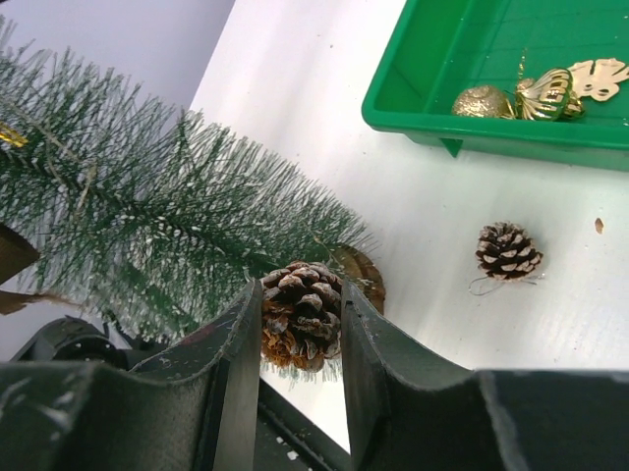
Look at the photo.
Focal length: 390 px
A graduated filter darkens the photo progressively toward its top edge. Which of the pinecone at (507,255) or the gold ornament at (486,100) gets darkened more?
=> the gold ornament
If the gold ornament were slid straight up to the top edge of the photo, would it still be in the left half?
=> no
